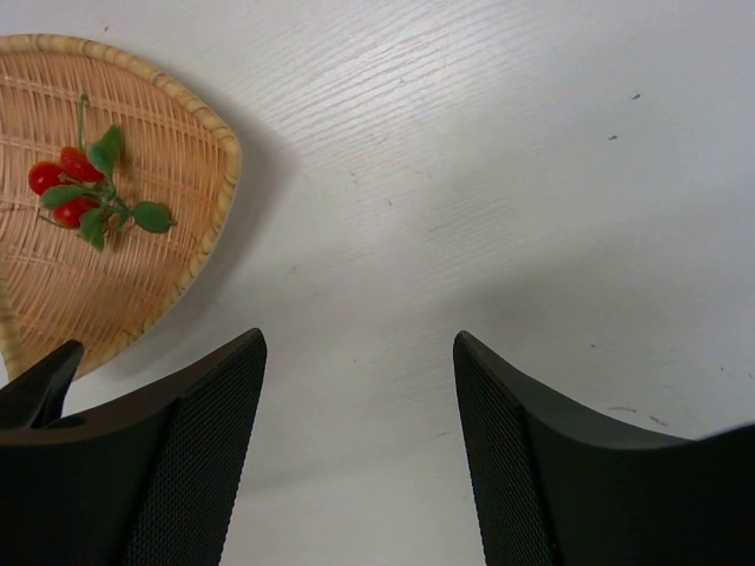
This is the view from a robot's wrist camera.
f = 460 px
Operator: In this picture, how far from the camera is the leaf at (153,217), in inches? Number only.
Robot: 11.8
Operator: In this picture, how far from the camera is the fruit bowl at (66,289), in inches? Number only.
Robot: 12.6
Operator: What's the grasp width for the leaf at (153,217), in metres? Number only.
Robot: 0.020
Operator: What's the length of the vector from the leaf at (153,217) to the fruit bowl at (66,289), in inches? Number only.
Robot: 3.4
